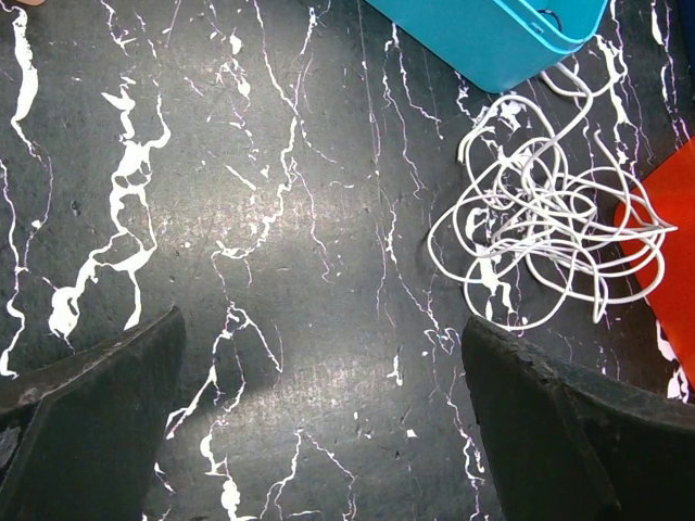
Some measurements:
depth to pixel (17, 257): 18 centimeters
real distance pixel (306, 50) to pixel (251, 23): 3 centimeters
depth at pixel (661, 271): 26 centimeters
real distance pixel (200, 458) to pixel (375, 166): 17 centimeters
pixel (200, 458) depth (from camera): 21 centimeters
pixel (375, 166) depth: 25 centimeters
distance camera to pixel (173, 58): 22 centimeters
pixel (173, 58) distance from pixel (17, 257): 11 centimeters
